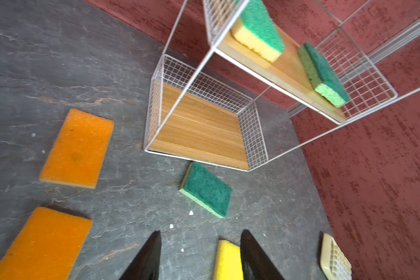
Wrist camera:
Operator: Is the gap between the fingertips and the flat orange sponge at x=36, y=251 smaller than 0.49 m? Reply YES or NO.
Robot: YES.
